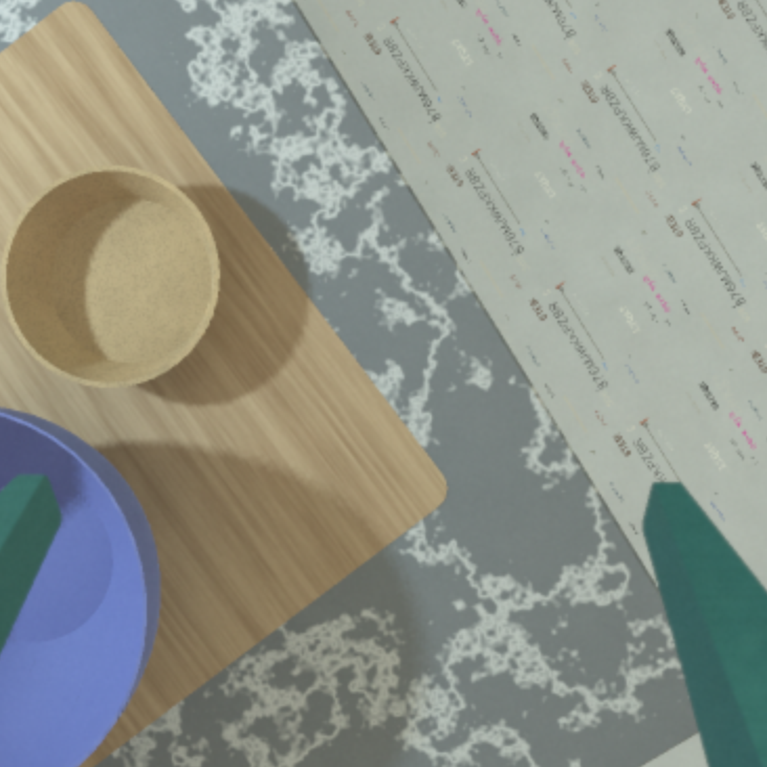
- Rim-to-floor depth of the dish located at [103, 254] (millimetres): 28 mm
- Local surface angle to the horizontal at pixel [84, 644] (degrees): 37°
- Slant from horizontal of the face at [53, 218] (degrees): 70°
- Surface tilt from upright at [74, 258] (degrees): 90°
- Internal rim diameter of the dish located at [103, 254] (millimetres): 107 mm
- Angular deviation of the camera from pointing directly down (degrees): 4°
